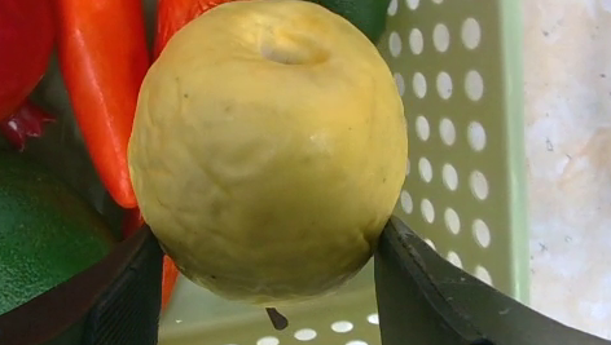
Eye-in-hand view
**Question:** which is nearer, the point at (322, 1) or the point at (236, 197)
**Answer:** point at (236, 197)

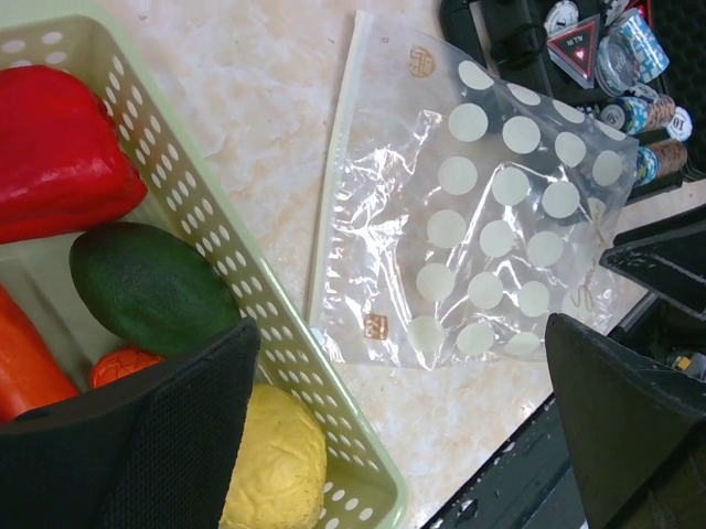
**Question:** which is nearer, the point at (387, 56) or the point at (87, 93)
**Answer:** point at (87, 93)

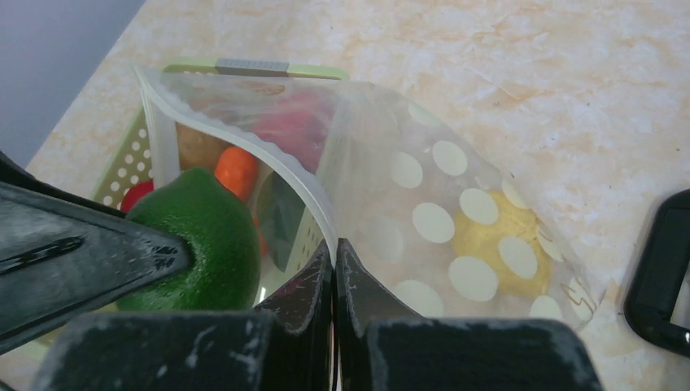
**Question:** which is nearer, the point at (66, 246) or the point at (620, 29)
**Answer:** point at (66, 246)

